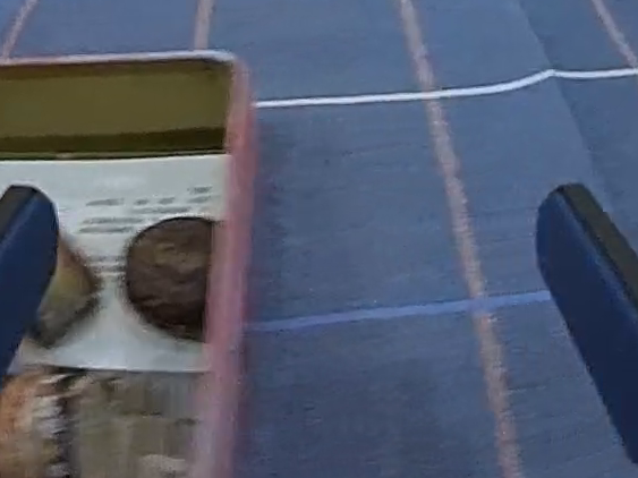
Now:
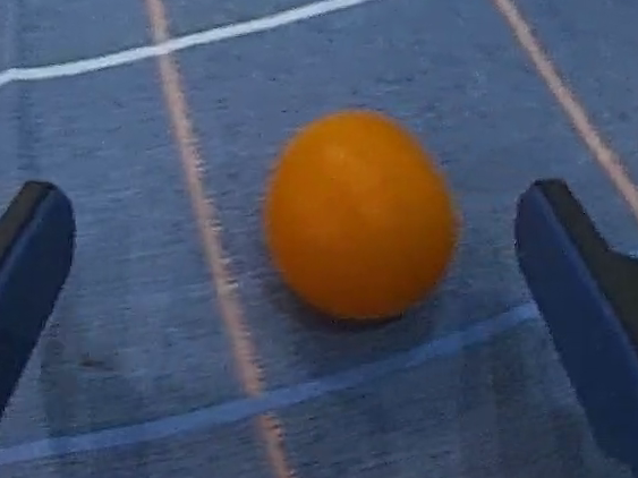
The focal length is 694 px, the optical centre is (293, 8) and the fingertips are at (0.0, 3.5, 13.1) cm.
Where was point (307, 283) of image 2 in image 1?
out of view
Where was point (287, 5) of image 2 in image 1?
out of view
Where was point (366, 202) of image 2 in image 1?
out of view
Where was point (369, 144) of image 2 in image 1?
out of view
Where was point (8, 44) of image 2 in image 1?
[541, 55]
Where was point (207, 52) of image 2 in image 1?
out of view
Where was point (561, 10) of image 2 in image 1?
out of view
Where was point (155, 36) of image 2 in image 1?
[631, 64]
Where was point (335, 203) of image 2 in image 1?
out of view
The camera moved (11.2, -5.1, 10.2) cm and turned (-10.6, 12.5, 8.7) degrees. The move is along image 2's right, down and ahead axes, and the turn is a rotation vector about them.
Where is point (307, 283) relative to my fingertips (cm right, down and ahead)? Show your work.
Match in image 1: out of view, so can't triangulate
Estimated depth ~ 11.5 cm
Right of the camera ~ 0.3 cm
Down from the camera ~ 4.8 cm
From the fingertips = (right, down, depth) - fingertips = (0.3, 4.8, 11.5) - (0.0, 3.5, 13.1) = (0.3, 1.3, -1.6) cm
Between the fingers? yes
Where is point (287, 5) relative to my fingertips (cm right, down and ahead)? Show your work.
Match in image 1: out of view, so can't triangulate
Estimated depth ~ 18.4 cm
Right of the camera = (x - centre x) * depth / focal length = (287 - 293) * 18.4 / 694 = -0.2 cm
Down from the camera = (y - centre y) * depth / focal length = (5 - 8) * 18.4 / 694 = -0.1 cm
From the fingertips = (right, down, depth) - fingertips = (-0.2, -0.1, 18.4) - (0.0, 3.5, 13.1) = (-0.2, -3.6, 5.3) cm
Between the fingers? no
